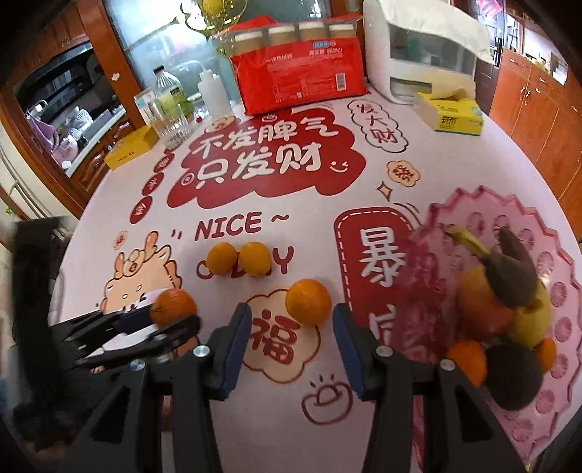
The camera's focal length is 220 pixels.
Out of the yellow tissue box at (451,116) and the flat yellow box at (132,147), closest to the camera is the yellow tissue box.
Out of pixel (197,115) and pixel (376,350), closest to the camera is pixel (376,350).
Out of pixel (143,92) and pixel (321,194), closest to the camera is pixel (321,194).
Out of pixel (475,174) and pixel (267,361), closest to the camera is pixel (267,361).
